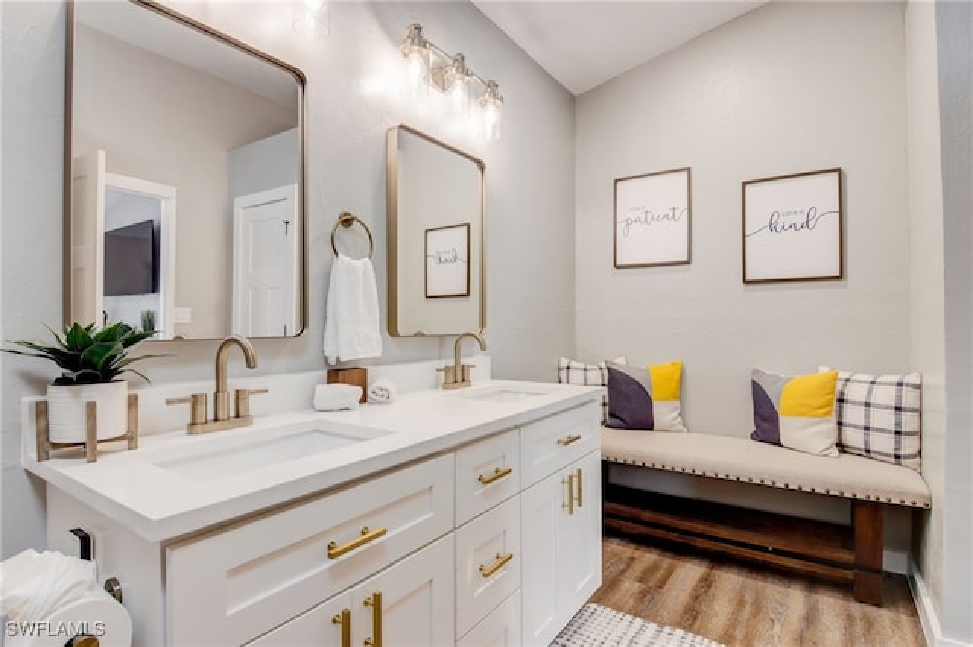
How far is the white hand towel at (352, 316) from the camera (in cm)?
156.9
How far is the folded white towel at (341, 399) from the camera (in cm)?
144.2
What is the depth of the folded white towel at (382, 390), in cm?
160.1
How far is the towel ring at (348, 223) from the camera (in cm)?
162.4
